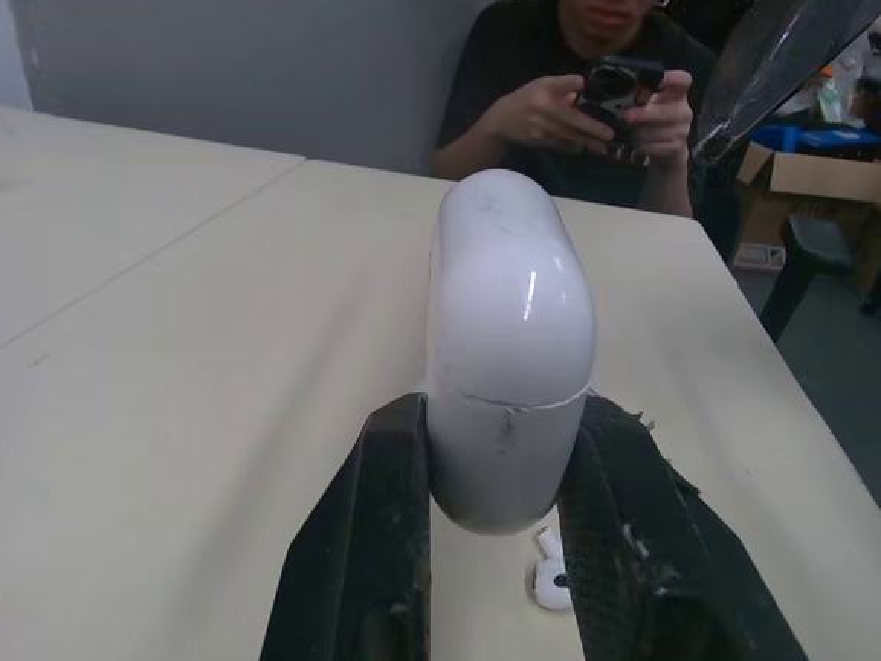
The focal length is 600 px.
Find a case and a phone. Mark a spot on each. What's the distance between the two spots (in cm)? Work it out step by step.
Case: pixel (506, 330), depth ~ 6.9 cm
Phone: pixel (594, 84), depth ~ 57.8 cm
Difference across the image ~ 29.7 cm
Depth difference = 57.8 - 6.9 = 50.9 cm
Straight-line distance = sqrt(difference across the image**2 + depth difference**2) = sqrt(29.7**2 + 50.9**2) = 58.9 cm
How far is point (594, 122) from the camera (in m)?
0.622
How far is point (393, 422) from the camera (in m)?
0.075
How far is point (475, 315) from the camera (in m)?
0.070
